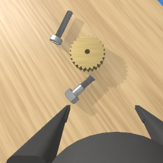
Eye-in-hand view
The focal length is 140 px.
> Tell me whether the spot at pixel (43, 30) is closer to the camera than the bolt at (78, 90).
Nope
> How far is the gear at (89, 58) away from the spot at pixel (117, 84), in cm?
5.7
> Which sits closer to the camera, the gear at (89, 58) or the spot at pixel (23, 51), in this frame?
gear at (89, 58)
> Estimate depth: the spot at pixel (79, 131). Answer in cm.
20.8
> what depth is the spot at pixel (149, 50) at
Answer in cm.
20.7
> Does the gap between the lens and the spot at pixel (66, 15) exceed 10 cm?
Yep
